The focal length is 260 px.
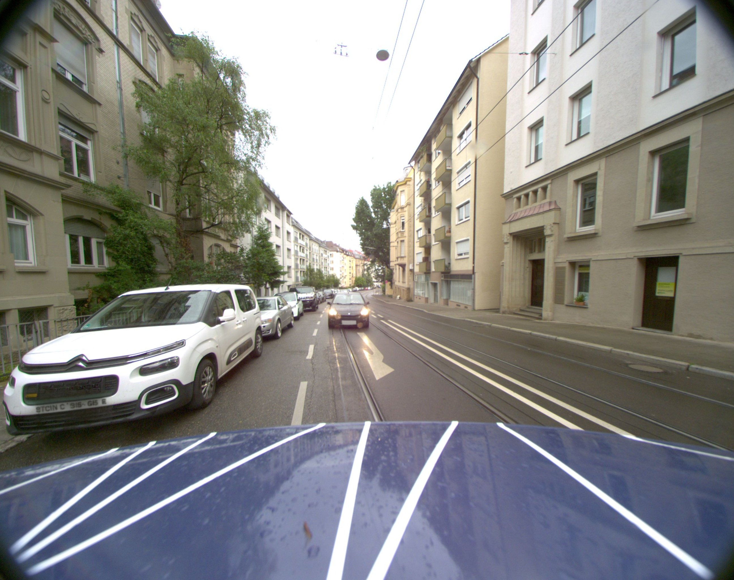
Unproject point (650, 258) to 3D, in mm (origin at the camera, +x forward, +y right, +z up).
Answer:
(7611, 8339, 996)

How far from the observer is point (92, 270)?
1026 centimetres

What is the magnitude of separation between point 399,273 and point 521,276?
29.7 m

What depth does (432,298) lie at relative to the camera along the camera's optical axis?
25.5m

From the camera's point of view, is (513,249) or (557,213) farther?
(513,249)

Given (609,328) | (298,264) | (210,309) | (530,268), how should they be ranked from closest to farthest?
(210,309)
(609,328)
(530,268)
(298,264)

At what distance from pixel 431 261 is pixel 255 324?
21459mm

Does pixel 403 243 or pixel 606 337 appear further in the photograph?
pixel 403 243

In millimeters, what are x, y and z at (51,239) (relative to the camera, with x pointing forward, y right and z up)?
(7471, -9201, 1545)

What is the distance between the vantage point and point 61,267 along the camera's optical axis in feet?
25.4

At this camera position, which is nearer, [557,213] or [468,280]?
[557,213]

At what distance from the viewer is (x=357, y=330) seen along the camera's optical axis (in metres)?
10.1

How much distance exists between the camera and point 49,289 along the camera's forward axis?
7.42 m

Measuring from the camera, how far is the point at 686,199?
6.89m

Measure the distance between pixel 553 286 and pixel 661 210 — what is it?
152 inches

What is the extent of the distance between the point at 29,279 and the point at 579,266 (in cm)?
1776

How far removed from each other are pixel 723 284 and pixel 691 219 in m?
1.80

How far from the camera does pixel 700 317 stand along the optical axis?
21.8 feet

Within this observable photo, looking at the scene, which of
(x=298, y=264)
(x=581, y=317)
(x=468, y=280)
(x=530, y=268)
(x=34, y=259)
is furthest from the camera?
(x=298, y=264)

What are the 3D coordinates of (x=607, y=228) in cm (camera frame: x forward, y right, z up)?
(888, 823, 222)

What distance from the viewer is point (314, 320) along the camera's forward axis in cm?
1432

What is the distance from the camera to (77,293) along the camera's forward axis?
939cm

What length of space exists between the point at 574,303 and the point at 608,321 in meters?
1.59
